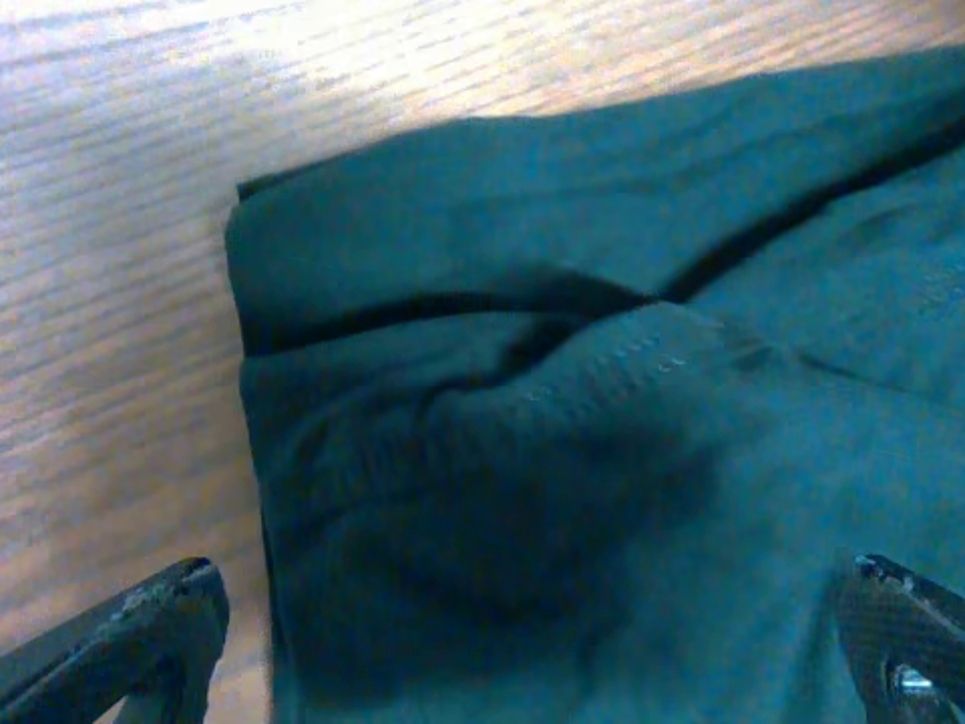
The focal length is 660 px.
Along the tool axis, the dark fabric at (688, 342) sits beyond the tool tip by 65 mm.
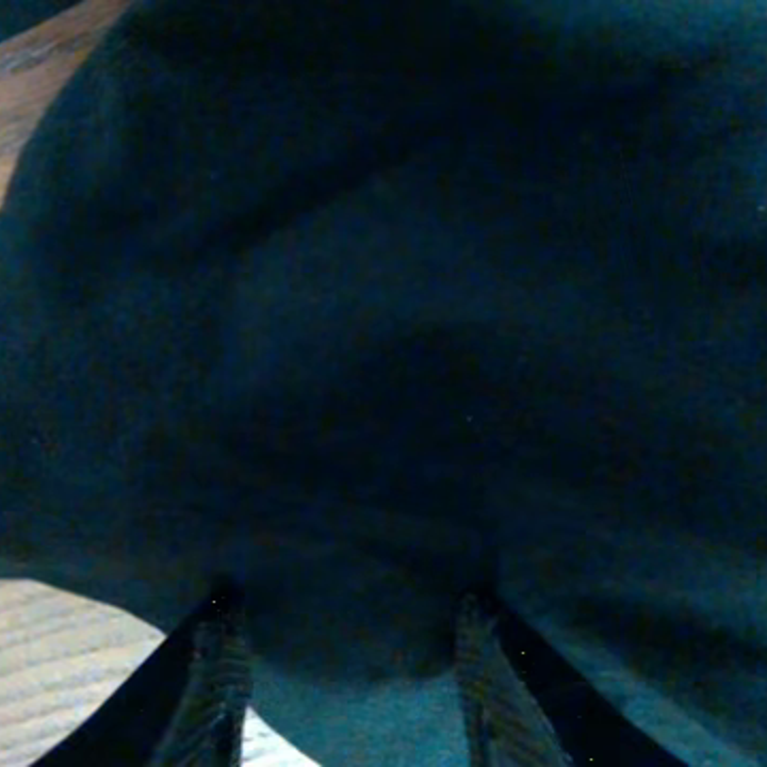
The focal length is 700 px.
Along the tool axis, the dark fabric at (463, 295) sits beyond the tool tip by 22 mm.
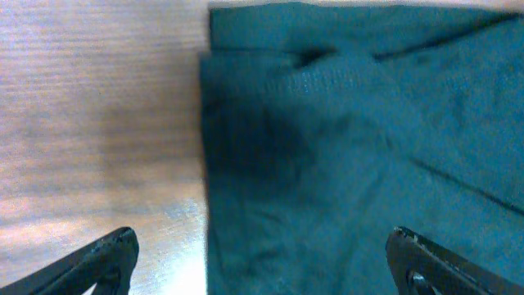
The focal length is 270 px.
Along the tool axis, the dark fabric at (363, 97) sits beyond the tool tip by 144 mm.
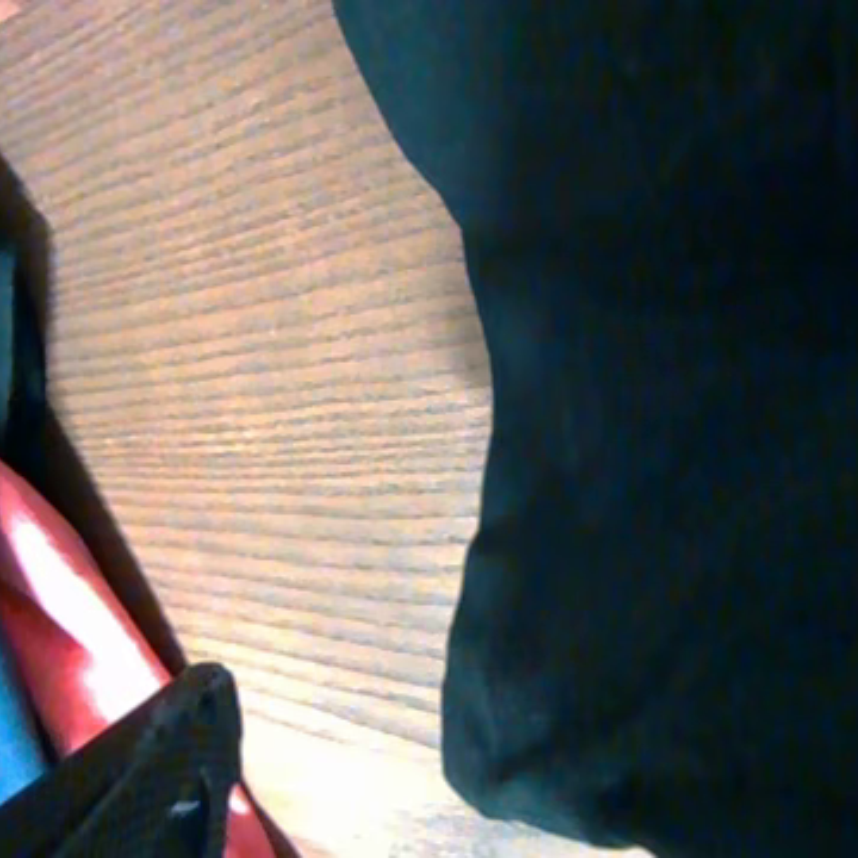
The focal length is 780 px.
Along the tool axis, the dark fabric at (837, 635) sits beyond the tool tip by 17 mm.
